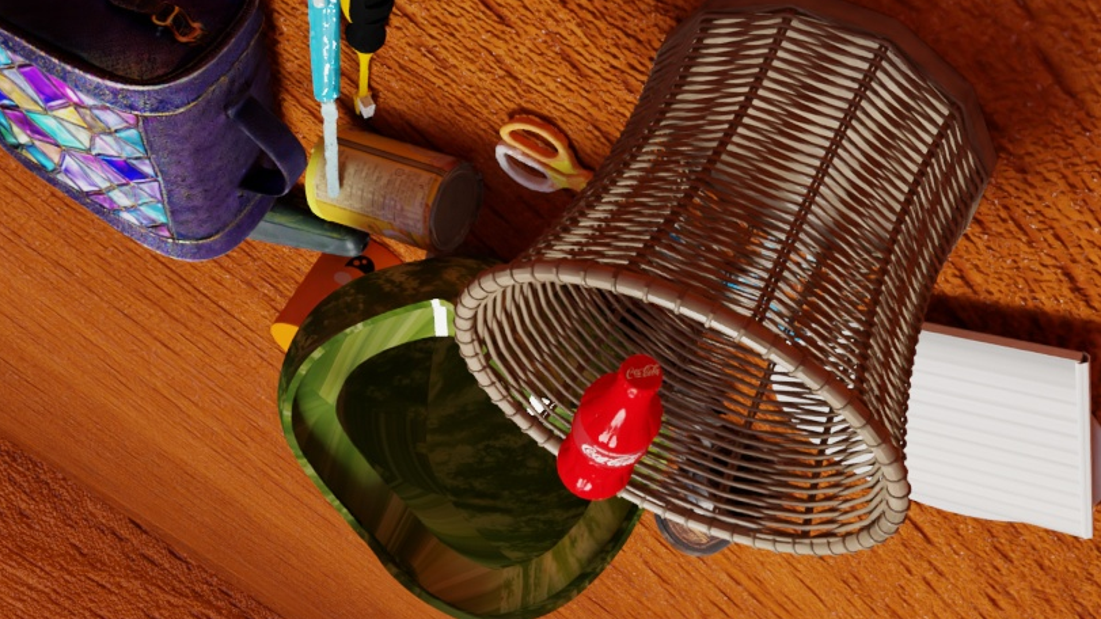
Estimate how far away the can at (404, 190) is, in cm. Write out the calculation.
Opposite edges: (306, 165), (477, 214)
Real size across the view ≈ 12.1 cm
Size in pixels = √((477 − 306)² + (214 − 165)²) = 178 px
Focal length ≈ 1250 px
Distance = focal length × real size ÷ size in pixels = 1250 × 12.1 ÷ 178 = 85.0 cm
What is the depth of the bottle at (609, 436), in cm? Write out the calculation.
Opposite edges: (654, 359), (571, 492)
Real size across the view ≈ 6.9 cm
Size in pixels = √((654 − 571)² + (492 − 359)²) = 157 px
Distance = focal length × real size ÷ size in pixels = 1250 × 6.9 ÷ 157 = 54.9 cm
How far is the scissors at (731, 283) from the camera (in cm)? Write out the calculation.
Opposite edges: (667, 235), (795, 305)
Real size across the view ≈ 9.4 cm
Size in pixels = √((795 − 667)² + (305 − 235)²) = 146 px
Distance = focal length × real size ÷ size in pixels = 1250 × 9.4 ÷ 146 = 80.5 cm
